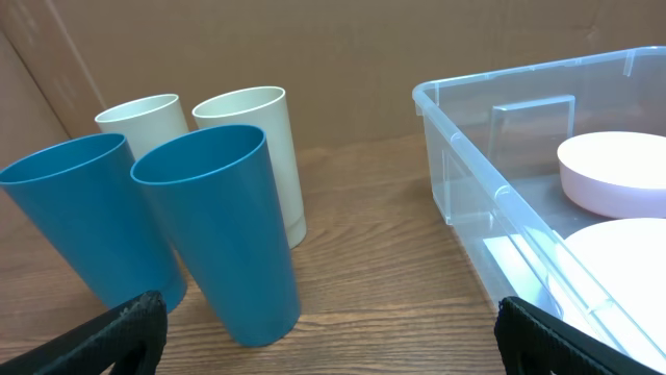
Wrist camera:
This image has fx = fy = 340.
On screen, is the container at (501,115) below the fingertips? No.
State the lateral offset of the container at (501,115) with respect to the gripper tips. Right by 19.1 centimeters.
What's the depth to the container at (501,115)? 38.5 centimeters.
